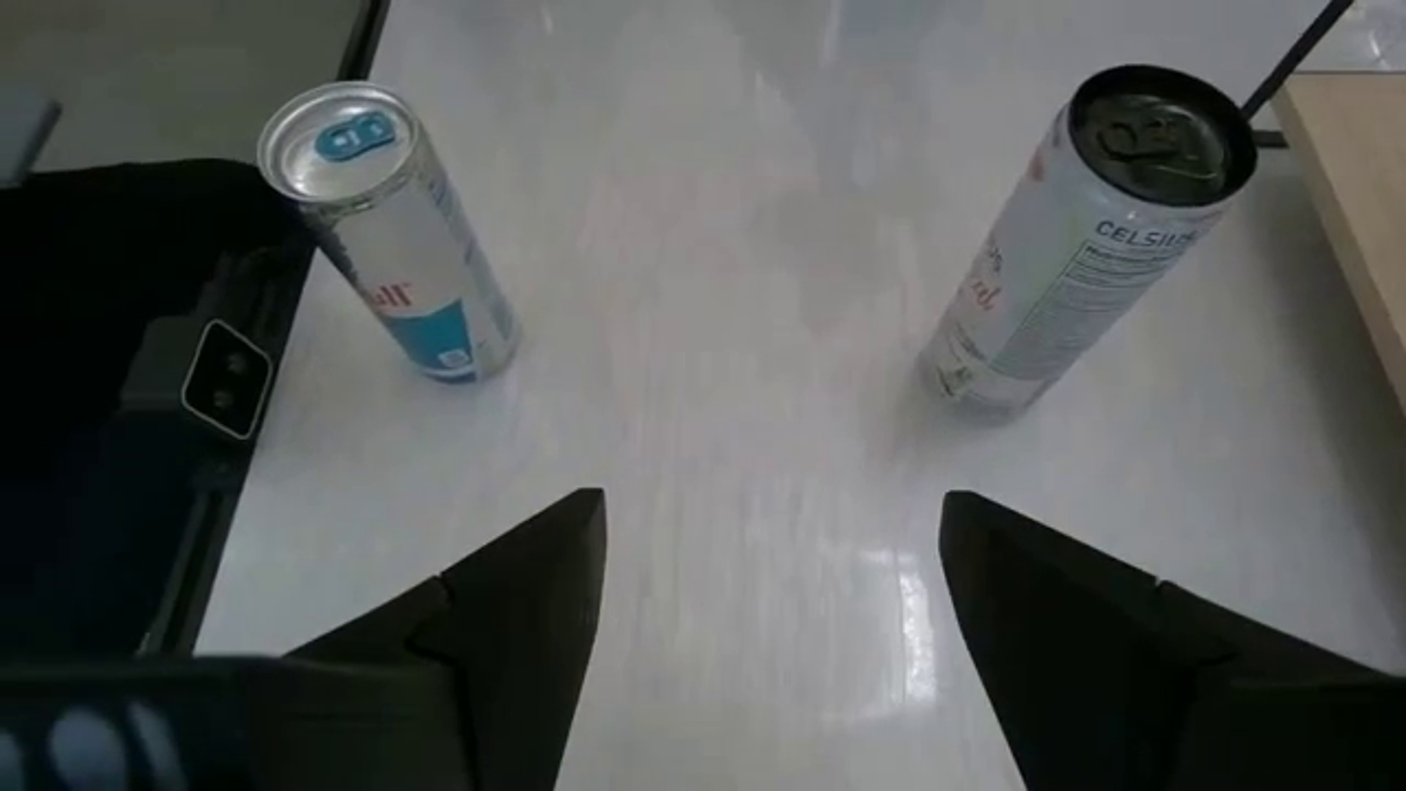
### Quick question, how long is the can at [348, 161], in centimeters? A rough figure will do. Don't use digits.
Fourteen centimetres.

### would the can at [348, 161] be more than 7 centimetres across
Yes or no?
No.

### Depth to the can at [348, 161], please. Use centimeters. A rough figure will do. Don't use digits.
Twenty-three centimetres.

